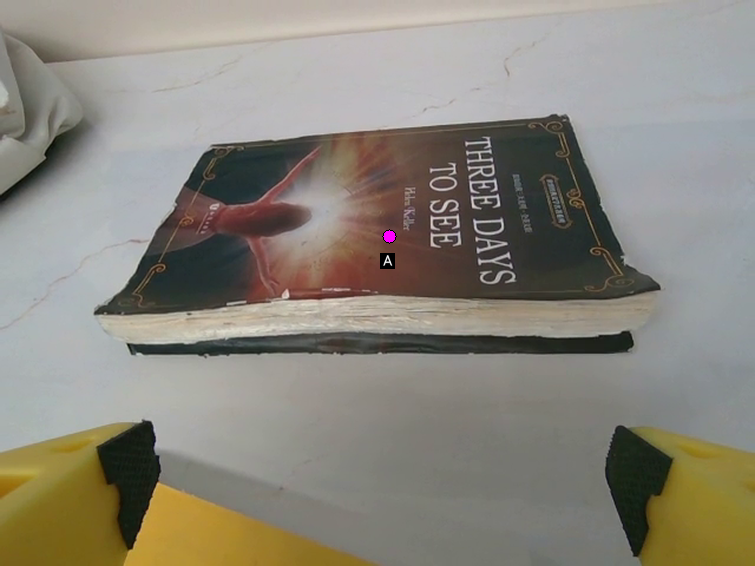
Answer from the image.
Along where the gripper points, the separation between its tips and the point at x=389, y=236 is 125 mm.
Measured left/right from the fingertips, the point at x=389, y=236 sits 4 mm right.
